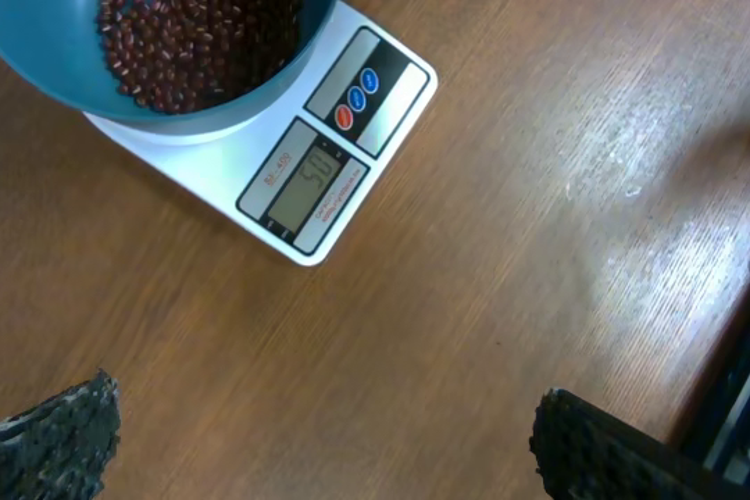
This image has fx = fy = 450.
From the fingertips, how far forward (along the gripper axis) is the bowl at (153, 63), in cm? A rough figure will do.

20 centimetres

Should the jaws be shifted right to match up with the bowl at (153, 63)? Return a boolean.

False

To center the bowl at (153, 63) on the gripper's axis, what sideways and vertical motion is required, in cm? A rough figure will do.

10 centimetres left, 6 centimetres up

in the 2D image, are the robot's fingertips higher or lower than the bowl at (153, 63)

Lower

